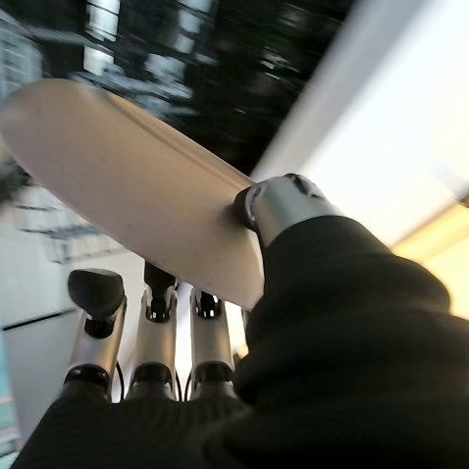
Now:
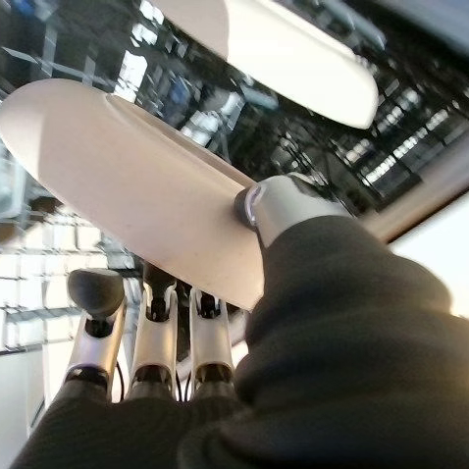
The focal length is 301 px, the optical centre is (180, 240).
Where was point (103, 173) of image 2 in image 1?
moved
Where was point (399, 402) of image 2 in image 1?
on the gripper
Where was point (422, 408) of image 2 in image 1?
on the gripper
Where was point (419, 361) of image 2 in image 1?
on the gripper
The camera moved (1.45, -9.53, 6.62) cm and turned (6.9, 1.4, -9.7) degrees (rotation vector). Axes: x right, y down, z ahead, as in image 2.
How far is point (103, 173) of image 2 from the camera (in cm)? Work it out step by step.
In image 1: it moved, so can't triangulate
Estimated depth ≈ 10.9 cm
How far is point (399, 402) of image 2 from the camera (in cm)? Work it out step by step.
In image 1: it moves with the camera, so can't triangulate
Estimated depth ≈ 4.2 cm
